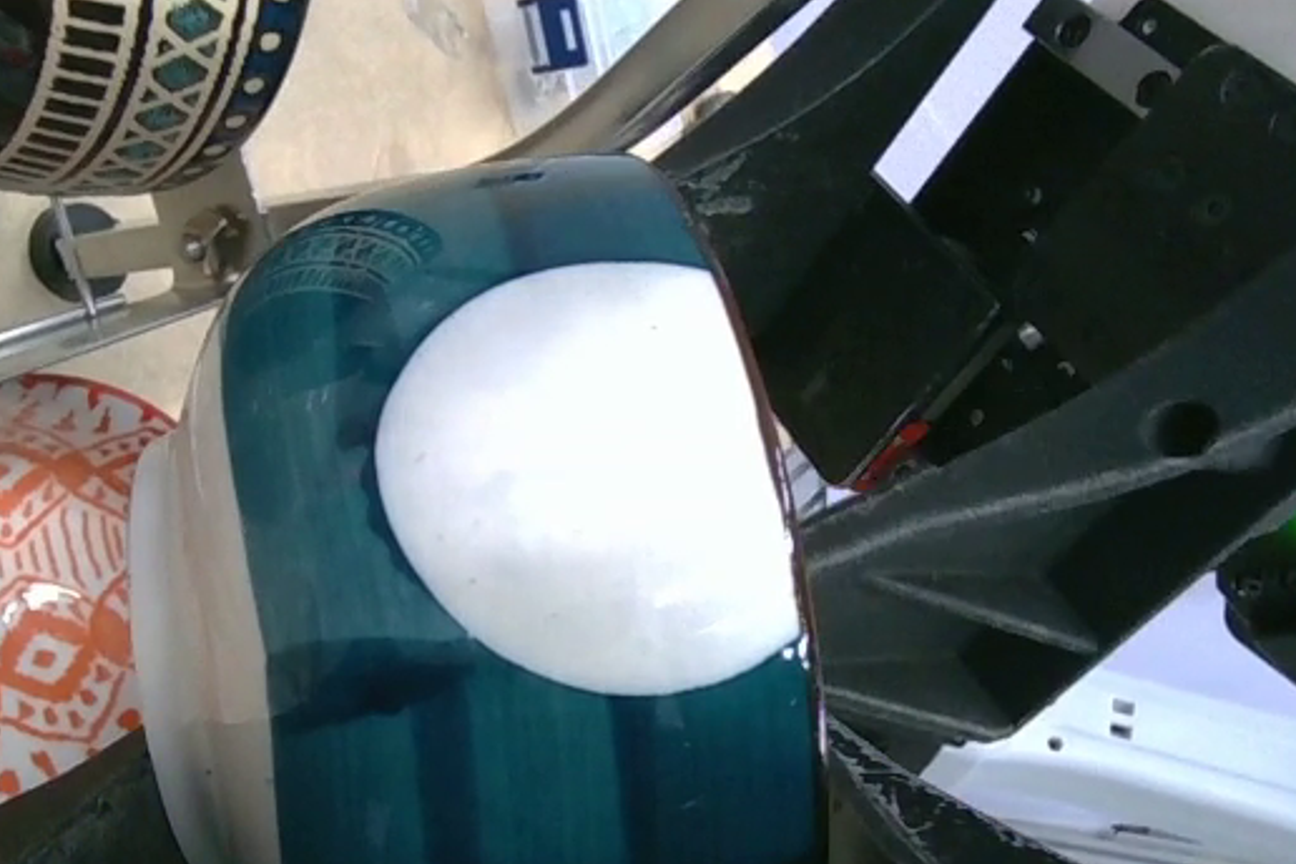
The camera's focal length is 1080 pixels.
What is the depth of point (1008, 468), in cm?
14.5
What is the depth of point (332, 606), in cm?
9.7
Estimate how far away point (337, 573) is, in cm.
9.7
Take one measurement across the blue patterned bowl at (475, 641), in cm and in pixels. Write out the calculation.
Actual size ≈ 6.6 cm
Edge pixels: (141, 681), (796, 576)
Size in the image = √((796 − 141)² + (681 − 576)²) = 663 px
